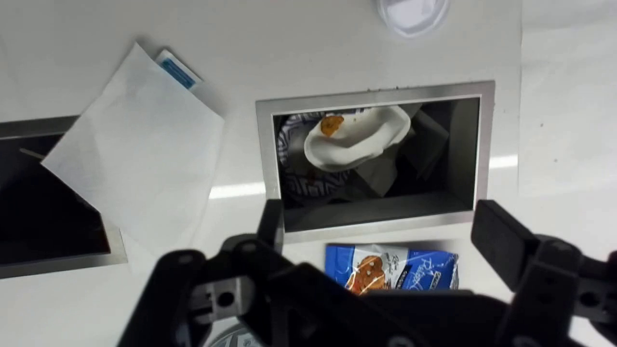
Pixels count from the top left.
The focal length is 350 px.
Need depth of point (370,301) from the camera.
Answer: Close to 90 mm.
closer to camera: point (521,287) or point (387,177)?
Answer: Pretty sure it's point (521,287).
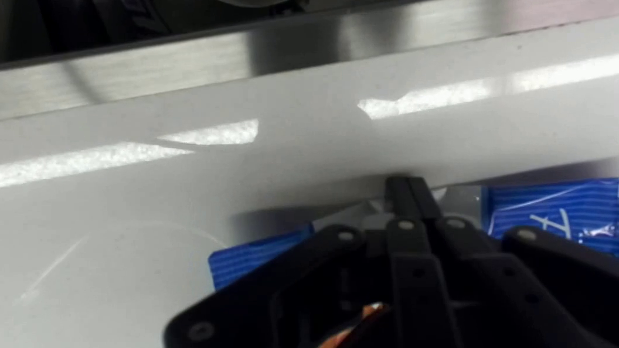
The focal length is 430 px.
Need depth of point (503,31) from the camera.
Answer: Close to 156 mm.
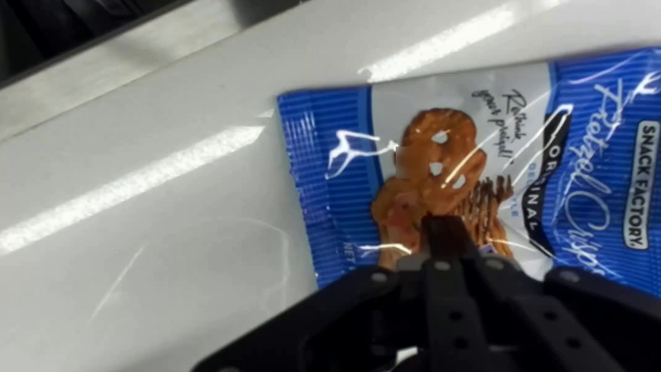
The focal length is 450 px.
Need depth of point (206,330) from the camera.
Answer: Close to 223 mm.
